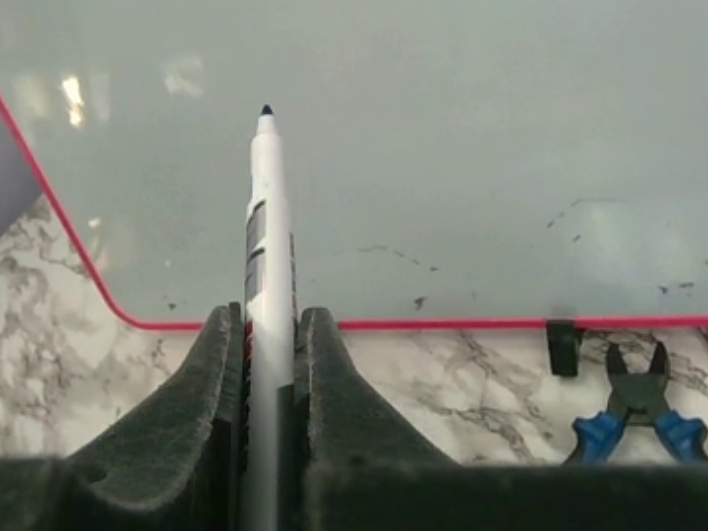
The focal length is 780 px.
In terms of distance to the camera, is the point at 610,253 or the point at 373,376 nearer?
the point at 610,253

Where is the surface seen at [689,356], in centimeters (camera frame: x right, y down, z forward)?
(16.2, 4.3, 38.4)

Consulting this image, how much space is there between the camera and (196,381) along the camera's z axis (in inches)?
4.19

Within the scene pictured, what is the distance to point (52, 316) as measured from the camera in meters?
0.592

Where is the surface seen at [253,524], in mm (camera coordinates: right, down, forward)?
(-13, 34, 102)

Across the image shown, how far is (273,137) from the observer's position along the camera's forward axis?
0.175 m

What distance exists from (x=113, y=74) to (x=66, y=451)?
0.847ft

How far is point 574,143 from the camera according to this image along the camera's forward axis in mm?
332

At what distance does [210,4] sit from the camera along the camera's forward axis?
356 mm

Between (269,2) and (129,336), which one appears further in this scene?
(129,336)

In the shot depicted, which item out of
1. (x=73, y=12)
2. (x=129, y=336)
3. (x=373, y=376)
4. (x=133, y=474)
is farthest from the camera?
(x=129, y=336)

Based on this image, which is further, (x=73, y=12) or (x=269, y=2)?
(x=73, y=12)

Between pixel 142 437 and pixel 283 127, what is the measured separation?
32.4 cm

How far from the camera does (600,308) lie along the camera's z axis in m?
0.377

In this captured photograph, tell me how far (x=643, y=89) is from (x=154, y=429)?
0.269m

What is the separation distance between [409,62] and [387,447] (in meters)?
0.287

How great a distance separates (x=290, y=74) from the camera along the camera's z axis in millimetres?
374

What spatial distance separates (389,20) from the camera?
0.339 m

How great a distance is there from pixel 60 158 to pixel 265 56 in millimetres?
159

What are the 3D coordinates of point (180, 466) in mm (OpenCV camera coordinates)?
(-18, 20, 78)

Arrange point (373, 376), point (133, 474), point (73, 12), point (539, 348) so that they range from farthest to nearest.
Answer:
point (373, 376), point (539, 348), point (73, 12), point (133, 474)

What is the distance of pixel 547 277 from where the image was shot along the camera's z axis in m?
0.381

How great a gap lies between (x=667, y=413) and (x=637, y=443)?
0.082 ft
